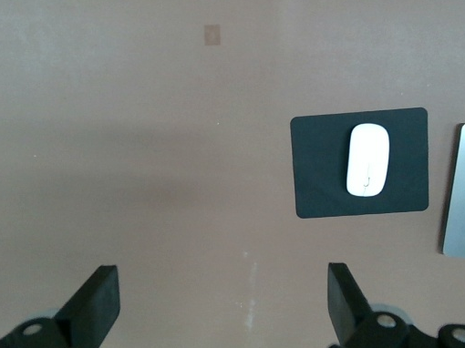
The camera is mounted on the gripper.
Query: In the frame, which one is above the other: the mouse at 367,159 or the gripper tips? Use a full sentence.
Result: The mouse at 367,159 appears above the gripper tips in the frame.
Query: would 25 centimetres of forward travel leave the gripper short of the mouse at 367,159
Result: Yes
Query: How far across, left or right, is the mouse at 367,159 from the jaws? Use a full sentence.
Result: The side-to-side move that centers the gripper on the mouse at 367,159 is 7.5 inches to the right.
